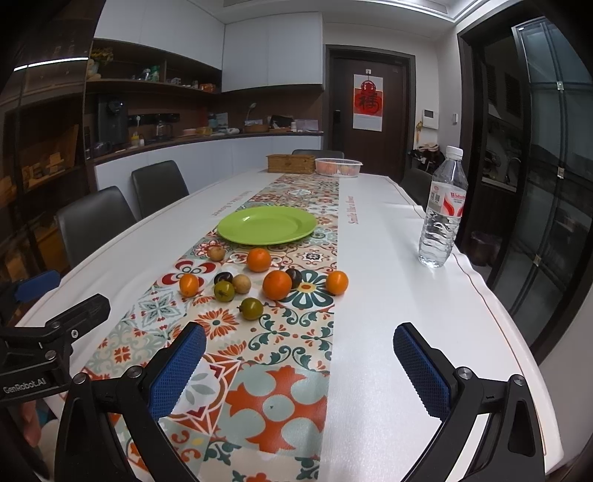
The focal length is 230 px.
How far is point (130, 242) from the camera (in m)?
0.459
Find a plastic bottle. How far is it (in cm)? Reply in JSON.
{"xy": [449, 183], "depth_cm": 30.4}
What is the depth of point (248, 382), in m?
0.193
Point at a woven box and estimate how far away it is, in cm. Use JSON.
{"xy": [278, 163], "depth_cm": 118.1}
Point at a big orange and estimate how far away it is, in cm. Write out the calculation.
Pixel: (277, 285)
Edge pixels: (277, 270), (277, 300)
Apparent size = 300 - 270 = 30 px
Real size ≈ 3.9 cm
Distance = focal length × real size / apparent size = 230 × 3.9 / 30 = 29.9 cm
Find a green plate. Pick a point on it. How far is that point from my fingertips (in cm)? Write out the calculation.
Where the fingertips would meet: pixel (302, 318), depth ≈ 12.9 cm
Green plate: pixel (266, 225), depth ≈ 52.0 cm
Forward = object depth - fingertip depth = 52.0 - 12.9 = 39.1 cm
Right of the fingertips ≈ -7.8 cm
Down from the fingertips ≈ -10.6 cm
Total distance = √(forward² + right² + down²) = √(39.1² + (-7.8)² + (-10.6)²) = 41.3 cm
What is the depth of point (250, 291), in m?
0.320
